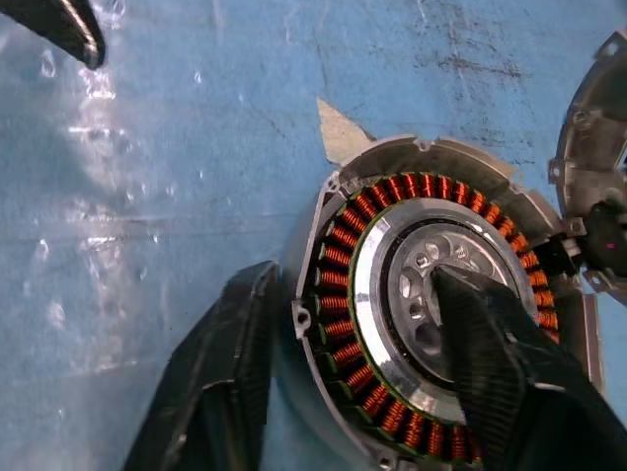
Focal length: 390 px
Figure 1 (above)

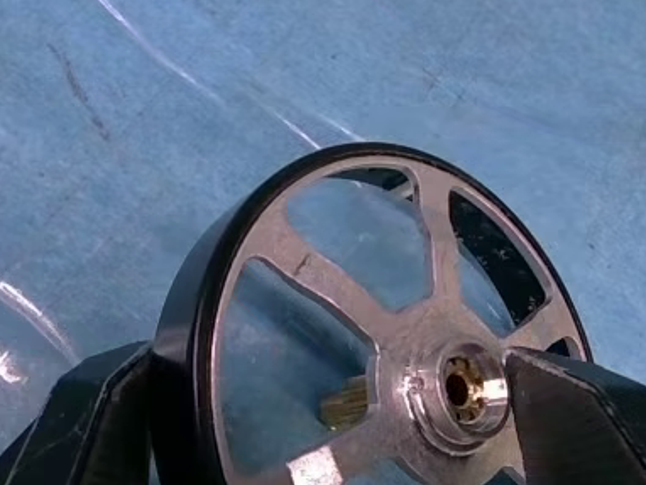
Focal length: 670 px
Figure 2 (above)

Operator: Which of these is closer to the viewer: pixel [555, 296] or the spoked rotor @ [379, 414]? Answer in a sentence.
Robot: That's the spoked rotor @ [379, 414].
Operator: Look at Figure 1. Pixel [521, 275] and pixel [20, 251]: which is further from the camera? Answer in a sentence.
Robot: The more distant is pixel [521, 275].
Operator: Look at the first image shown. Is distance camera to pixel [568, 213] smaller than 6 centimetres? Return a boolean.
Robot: False
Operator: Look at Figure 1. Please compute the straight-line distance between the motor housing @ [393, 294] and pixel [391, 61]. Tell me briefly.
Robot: roughly 11.0 centimetres
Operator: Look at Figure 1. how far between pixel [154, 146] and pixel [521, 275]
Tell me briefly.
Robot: roughly 11.1 centimetres
